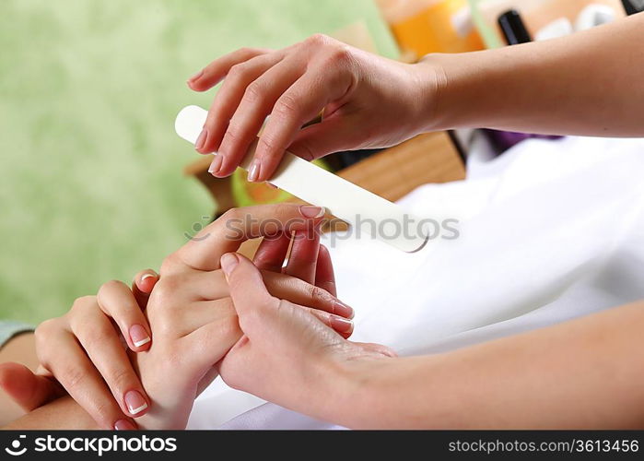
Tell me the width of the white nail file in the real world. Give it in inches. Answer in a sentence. My estimate is 0.8 inches.
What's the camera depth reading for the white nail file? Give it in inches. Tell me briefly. Estimated at 23.8 inches.
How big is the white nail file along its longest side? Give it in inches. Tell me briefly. around 6.5 inches
